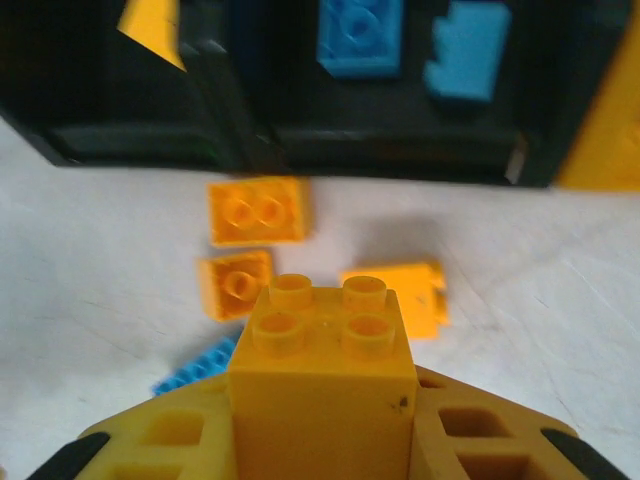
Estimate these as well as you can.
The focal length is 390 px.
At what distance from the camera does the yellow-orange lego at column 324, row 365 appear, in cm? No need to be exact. About 7 centimeters from the camera.
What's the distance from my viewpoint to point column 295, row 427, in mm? The depth is 69 millimeters.
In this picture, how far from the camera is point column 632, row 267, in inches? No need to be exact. Approximately 7 inches.
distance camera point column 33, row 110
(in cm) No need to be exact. The depth is 19 centimeters.
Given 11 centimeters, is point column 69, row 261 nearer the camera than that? no
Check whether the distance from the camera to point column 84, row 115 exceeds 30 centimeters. no
